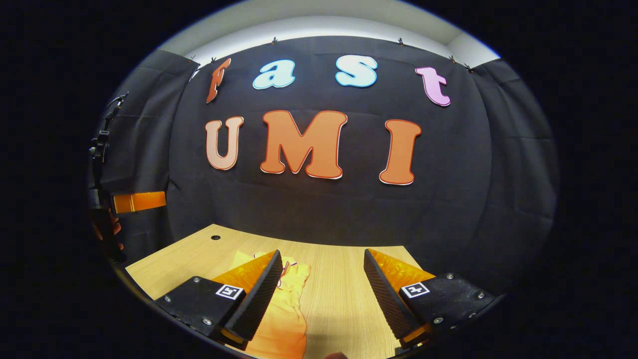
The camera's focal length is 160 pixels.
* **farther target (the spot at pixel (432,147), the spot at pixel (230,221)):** the spot at pixel (230,221)
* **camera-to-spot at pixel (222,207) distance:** 752 mm
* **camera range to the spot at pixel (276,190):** 681 mm
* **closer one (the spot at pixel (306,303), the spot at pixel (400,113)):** the spot at pixel (306,303)
